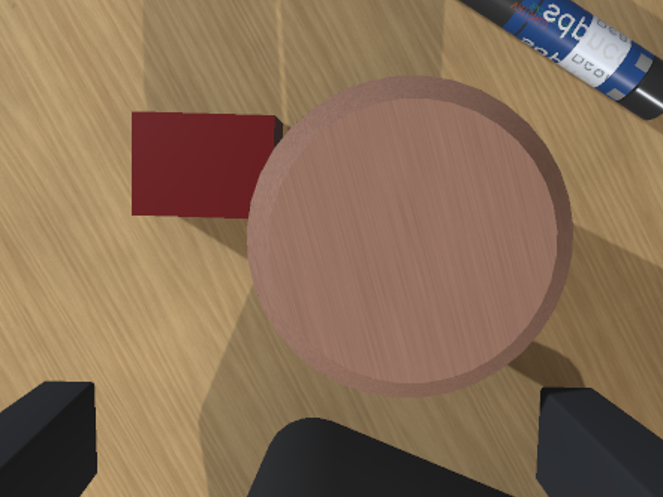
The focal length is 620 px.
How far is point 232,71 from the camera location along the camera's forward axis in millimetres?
223

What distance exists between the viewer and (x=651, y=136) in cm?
22.7

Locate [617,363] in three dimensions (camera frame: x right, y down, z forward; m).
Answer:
(0.108, 0.043, 0.239)

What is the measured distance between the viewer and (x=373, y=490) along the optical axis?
201 mm

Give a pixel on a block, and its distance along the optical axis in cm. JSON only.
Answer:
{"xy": [199, 162], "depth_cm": 19.2}

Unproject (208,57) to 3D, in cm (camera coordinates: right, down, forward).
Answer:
(-4.5, -7.0, 22.3)

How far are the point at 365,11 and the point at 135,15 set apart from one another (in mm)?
84

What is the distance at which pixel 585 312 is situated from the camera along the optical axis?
236 millimetres

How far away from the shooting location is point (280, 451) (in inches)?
8.69

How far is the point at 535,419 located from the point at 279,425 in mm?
99

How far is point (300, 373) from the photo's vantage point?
9.40 inches

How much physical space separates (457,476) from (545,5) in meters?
0.173

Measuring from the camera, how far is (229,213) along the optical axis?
19.4cm

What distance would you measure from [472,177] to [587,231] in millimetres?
155

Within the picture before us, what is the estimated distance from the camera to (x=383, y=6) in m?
0.221

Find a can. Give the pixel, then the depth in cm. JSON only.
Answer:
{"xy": [409, 237], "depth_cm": 9.7}
